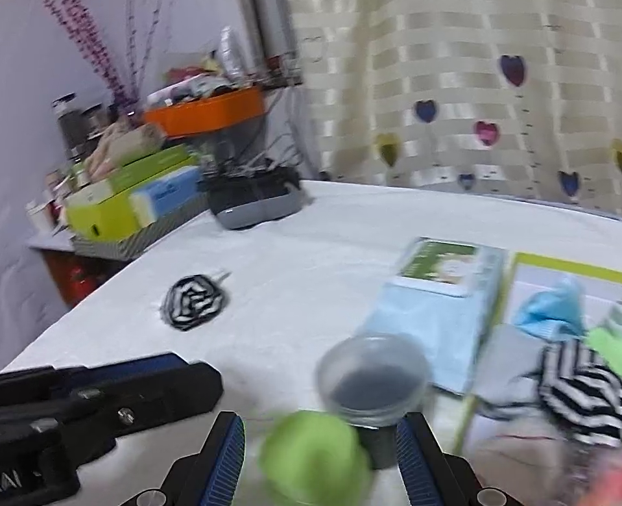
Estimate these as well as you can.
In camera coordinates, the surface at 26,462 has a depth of 63 mm.
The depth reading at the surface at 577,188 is 608 mm.
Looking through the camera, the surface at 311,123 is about 761 mm away.
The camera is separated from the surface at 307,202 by 666 mm.
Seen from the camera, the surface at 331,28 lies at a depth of 666 mm.
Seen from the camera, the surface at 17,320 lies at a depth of 1024 mm.
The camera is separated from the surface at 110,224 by 680 mm.
